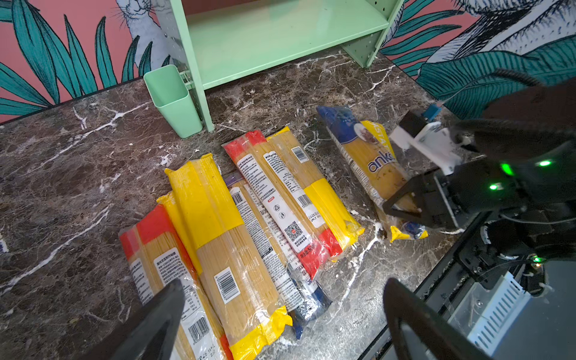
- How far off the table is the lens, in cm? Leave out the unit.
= 38.3
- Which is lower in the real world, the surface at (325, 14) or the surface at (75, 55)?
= surface at (75, 55)
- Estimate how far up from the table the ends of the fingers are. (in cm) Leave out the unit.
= 27.7
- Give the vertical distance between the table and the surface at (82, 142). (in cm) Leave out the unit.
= 0.0
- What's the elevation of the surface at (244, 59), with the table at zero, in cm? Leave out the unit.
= 12.6
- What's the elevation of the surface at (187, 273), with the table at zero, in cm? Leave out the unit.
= 3.6
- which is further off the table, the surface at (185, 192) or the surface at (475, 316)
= surface at (185, 192)
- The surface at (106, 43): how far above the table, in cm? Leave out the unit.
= 6.8
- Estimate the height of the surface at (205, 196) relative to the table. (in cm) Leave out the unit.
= 4.9
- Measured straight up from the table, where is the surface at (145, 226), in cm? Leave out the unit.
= 3.9
